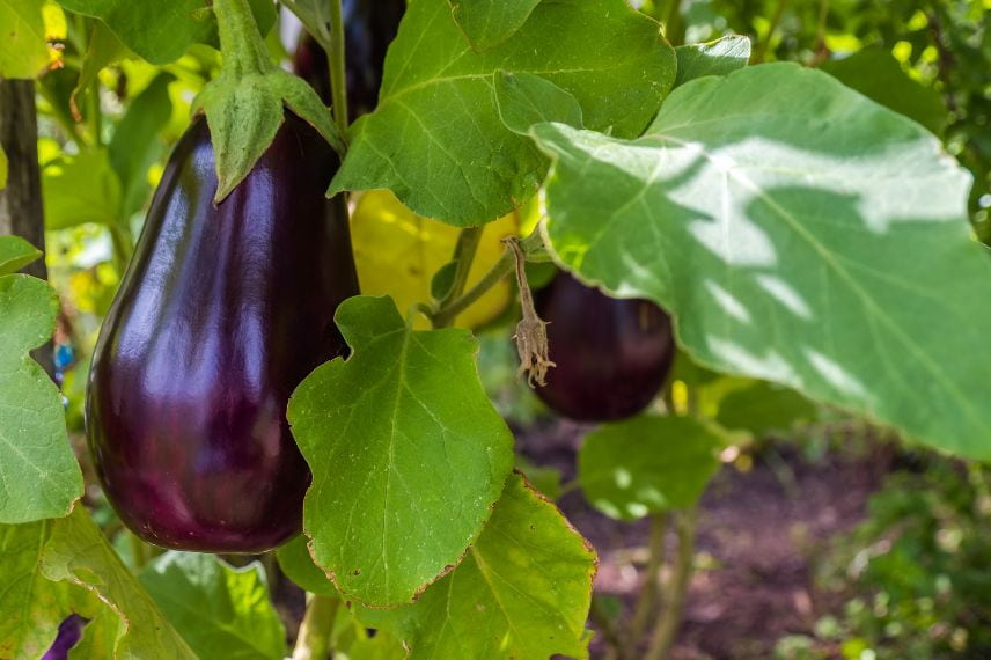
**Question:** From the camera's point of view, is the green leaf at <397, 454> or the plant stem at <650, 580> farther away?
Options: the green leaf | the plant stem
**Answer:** the plant stem

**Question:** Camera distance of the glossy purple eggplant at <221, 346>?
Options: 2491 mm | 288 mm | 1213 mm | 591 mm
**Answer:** 591 mm

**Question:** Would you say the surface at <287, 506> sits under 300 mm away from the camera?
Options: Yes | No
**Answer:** No

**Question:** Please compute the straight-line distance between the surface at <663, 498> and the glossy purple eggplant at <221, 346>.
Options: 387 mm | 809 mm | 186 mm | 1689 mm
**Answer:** 387 mm

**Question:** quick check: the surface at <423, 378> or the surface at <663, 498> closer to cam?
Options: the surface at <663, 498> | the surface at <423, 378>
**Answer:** the surface at <423, 378>

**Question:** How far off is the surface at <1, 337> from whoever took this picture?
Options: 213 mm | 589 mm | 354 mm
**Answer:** 589 mm

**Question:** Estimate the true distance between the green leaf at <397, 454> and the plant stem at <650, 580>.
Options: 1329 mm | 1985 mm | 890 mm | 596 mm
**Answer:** 596 mm

